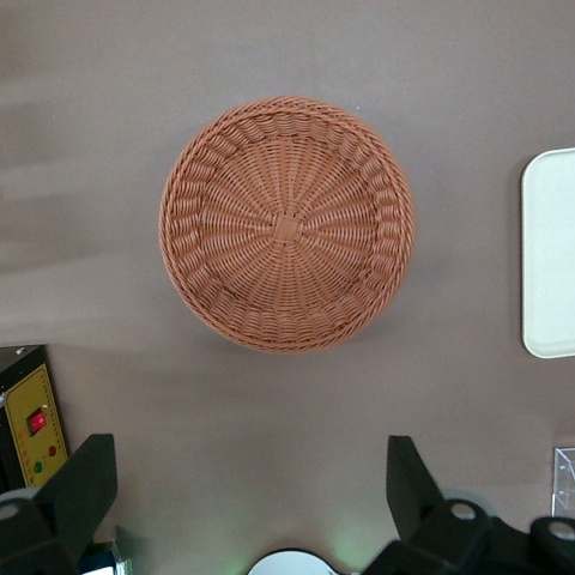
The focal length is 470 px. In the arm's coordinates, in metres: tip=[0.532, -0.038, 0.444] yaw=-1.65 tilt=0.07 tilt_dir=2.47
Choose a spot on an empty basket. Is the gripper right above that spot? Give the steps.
Empty basket: at (288, 225)
Going straight down, the gripper lands at: (290, 260)
Offset right in the picture: about -0.002 m
Offset up in the picture: about 0.043 m
Picture right, in the arm's axes = (cos(yaw), sin(yaw)) = (cos(-1.65), sin(-1.65)) = (-0.079, -0.997)
Picture up, in the arm's axes = (-sin(yaw), cos(yaw)) = (0.997, -0.079)
Move = offset right * picture right + offset up * picture up = -0.002 * (-0.079, -0.997) + 0.043 * (0.997, -0.079) = (0.043, -0.001) m
New position = tip + move = (0.532, -0.038) + (0.043, -0.001) = (0.575, -0.039) m
Distance to move = sqrt(0.043^2 + (-0.001)^2) = 0.043 m
Lined up (within 0.02 m)? 0.043 >= 0.02, so no
